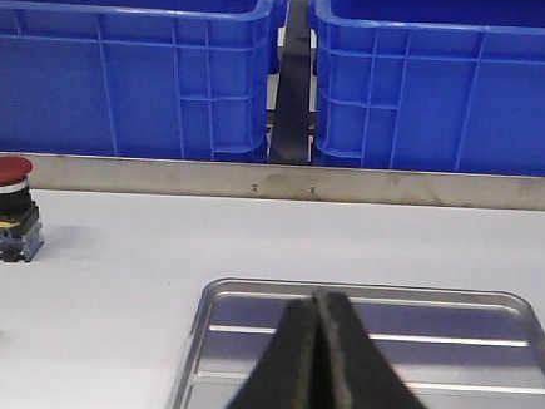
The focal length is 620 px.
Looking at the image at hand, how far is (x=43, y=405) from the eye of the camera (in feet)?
1.214

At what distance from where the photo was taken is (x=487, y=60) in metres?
0.525

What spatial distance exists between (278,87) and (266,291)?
35.5 centimetres

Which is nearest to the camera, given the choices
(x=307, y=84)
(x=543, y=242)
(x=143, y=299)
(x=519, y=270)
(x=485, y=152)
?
(x=143, y=299)

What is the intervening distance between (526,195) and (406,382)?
0.289 metres

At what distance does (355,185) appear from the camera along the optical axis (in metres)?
0.598

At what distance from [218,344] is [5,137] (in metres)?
0.335

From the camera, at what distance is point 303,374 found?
3.40 inches

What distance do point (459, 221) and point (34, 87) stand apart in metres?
0.411

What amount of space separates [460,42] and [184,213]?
29.0cm

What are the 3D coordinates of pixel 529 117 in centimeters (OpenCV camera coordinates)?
(23.7, -8.0, 55.7)

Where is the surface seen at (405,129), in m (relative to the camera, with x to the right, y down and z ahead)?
(0.126, -0.071, 0.576)

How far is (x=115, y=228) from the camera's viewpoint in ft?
1.808

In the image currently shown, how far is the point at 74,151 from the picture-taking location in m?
0.615

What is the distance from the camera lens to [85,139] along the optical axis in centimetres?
60.6

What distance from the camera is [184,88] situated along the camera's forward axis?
56.6 centimetres

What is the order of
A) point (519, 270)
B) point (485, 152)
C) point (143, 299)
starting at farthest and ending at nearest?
point (485, 152) > point (519, 270) > point (143, 299)

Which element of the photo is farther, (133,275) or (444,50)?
(444,50)

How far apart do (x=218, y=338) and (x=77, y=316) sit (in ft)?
0.337

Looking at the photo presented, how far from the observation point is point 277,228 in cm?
55.6

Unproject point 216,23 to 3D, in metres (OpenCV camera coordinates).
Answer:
(-0.048, -0.155, 0.524)

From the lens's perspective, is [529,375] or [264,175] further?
[264,175]

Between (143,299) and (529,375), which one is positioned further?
(143,299)
